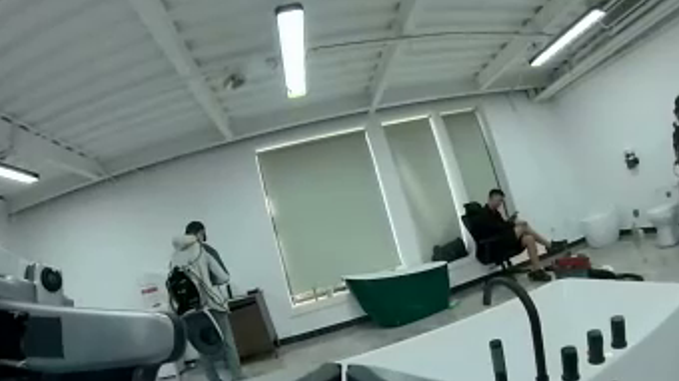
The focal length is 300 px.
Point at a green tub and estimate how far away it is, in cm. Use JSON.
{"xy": [396, 296], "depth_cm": 321.8}
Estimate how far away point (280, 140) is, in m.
3.90
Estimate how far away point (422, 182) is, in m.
4.16
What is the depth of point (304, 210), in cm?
390.6
